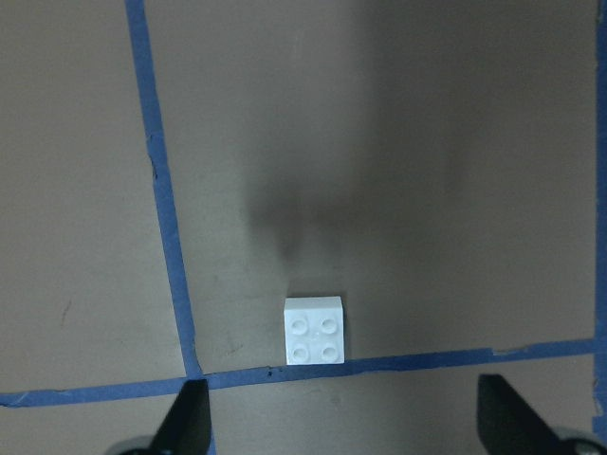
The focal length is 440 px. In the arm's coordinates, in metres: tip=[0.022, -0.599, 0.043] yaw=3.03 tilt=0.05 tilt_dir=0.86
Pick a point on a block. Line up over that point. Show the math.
Block: at (313, 318)
Going straight down, the gripper lands at: (335, 331)
Gap right in the picture ≈ -0.011 m
Gap up in the picture ≈ 0.007 m
Picture right, in the arm's axes = (cos(yaw), sin(yaw)) = (cos(3.03), sin(3.03)) = (-0.994, 0.111)
Picture up, in the arm's axes = (-sin(yaw), cos(yaw)) = (-0.111, -0.994)
Move = gap right × picture right + gap up × picture up = -0.011 × (-0.994, 0.111) + 0.007 × (-0.111, -0.994) = (0.010, -0.008) m
New position = tip + move = (0.022, -0.599) + (0.010, -0.008) = (0.032, -0.607) m
Distance to move = √(0.010² + (-0.008)²) = 0.013 m
Already lined up (within 0.02 m)? 0.013 < 0.02, so yes
